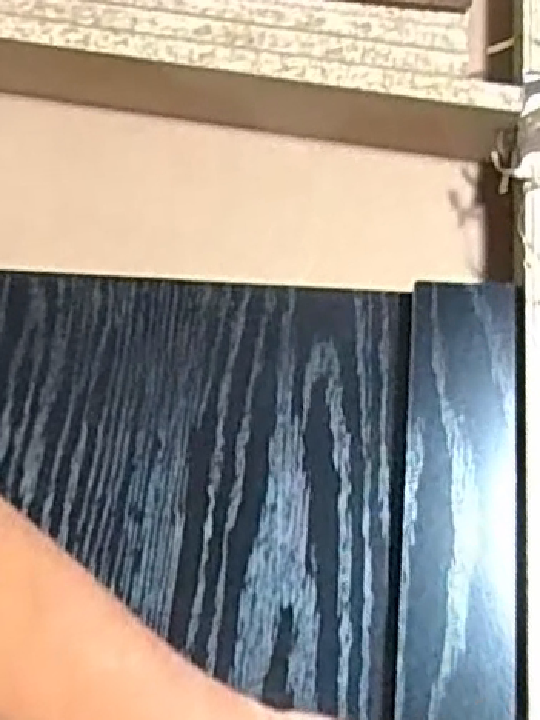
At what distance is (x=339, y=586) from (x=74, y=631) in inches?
6.09

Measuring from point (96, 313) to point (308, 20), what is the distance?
0.187 metres

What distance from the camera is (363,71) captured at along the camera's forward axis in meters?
0.468

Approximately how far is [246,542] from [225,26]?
0.858 ft

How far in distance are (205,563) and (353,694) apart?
0.087 m

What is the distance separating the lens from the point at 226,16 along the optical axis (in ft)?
1.600

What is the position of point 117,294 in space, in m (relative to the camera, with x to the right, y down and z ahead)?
(-0.077, -0.034, 0.489)

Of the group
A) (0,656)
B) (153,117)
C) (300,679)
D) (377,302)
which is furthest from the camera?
(153,117)

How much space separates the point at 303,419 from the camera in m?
0.461

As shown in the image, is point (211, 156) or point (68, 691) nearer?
point (68, 691)

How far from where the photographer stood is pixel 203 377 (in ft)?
1.552

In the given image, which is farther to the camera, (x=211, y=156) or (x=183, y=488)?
(x=211, y=156)

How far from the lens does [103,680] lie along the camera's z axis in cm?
32.7

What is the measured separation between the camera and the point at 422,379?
445mm

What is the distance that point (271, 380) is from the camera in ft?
1.536

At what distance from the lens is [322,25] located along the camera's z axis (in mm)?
479

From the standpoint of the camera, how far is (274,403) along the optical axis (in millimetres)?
465

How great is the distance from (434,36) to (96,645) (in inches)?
13.03

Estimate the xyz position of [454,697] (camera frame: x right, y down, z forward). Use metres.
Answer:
(0.078, 0.140, 0.404)

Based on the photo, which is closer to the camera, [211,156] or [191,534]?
[191,534]

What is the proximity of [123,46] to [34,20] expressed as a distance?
0.050 metres

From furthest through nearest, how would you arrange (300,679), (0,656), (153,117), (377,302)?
(153,117) → (377,302) → (300,679) → (0,656)

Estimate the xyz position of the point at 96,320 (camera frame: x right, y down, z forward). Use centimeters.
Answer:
(-8.6, -2.1, 48.5)
